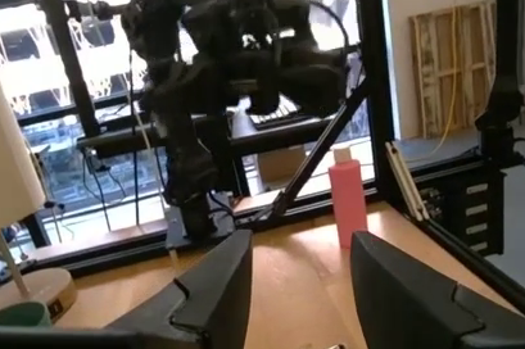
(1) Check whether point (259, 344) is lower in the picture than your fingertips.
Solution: Yes.
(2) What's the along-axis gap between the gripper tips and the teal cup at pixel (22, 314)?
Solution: It's 26.8cm.
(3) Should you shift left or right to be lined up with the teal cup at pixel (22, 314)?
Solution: Pretty sure it's left.
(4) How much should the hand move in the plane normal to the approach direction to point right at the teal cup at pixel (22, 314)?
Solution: Shift 26.8cm left and 23.6cm down.
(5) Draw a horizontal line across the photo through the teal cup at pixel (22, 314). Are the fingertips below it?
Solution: No.
